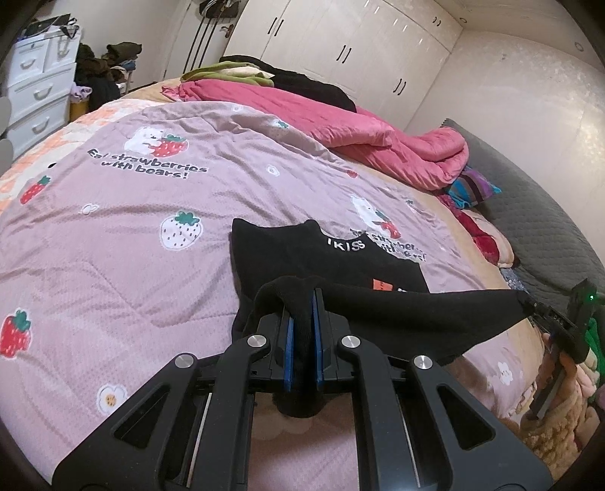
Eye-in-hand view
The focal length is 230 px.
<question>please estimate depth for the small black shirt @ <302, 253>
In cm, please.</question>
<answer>Approx. 35.5 cm</answer>
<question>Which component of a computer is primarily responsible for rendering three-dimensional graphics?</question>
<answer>The graphics processing unit</answer>
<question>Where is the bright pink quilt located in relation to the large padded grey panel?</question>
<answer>The bright pink quilt is next to the padded grey panel.</answer>
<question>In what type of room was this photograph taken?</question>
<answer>A bedroom</answer>
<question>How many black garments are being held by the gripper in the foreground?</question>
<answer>One</answer>
